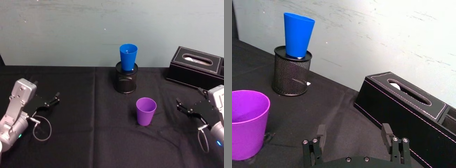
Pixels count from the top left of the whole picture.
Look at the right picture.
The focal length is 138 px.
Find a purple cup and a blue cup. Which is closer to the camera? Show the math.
Purple cup: pixel (248, 122), depth: about 14.7 cm
Blue cup: pixel (297, 35), depth: about 27.9 cm
Comparison: 14.7 < 27.9
Answer: purple cup
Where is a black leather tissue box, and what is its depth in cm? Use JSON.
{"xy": [403, 101], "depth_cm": 27.8}
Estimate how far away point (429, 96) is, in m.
0.34
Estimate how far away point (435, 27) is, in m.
0.53
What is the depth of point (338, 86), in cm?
44.4
